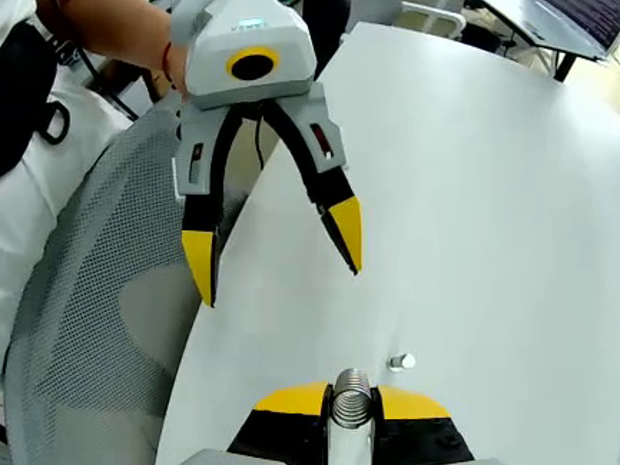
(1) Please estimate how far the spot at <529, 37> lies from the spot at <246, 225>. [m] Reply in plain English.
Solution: My estimate is 0.602 meters.
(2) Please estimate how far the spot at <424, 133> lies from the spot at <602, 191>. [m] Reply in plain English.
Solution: My estimate is 0.329 meters.
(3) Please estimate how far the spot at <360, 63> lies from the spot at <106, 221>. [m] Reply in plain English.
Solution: My estimate is 0.458 meters.
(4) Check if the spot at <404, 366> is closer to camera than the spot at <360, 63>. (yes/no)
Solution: yes
